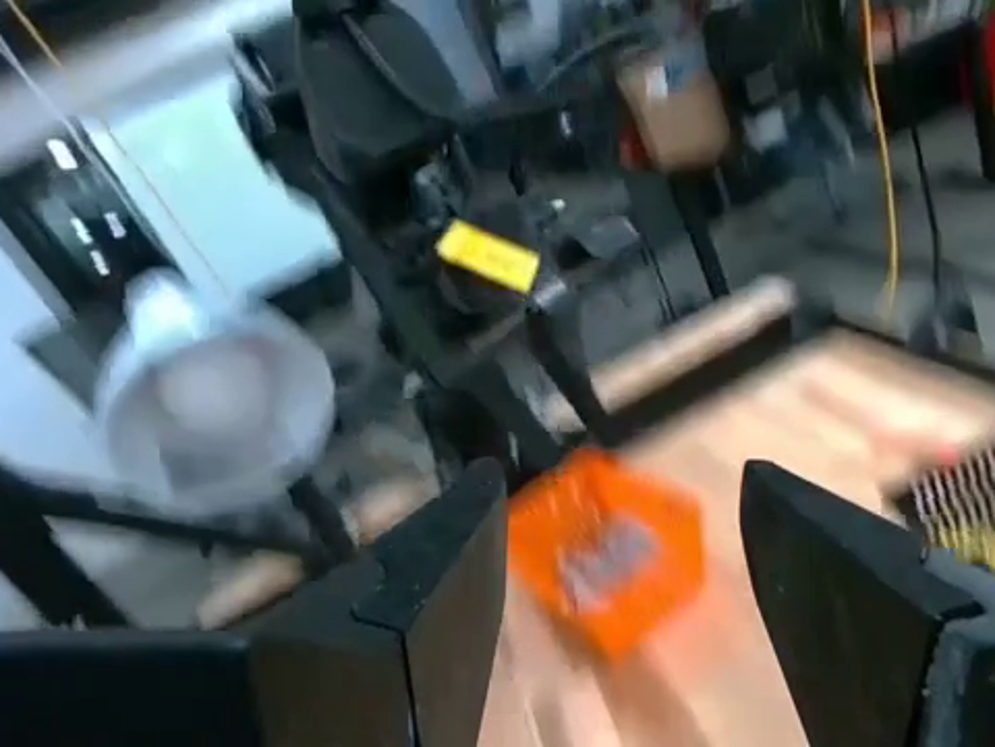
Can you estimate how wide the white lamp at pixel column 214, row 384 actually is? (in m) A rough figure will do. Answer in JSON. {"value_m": 0.13}
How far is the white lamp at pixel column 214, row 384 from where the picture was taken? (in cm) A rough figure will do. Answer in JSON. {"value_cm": 40}
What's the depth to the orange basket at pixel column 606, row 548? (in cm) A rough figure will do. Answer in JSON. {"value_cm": 53}
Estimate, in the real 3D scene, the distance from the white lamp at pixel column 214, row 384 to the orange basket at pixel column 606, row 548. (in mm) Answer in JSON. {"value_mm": 303}
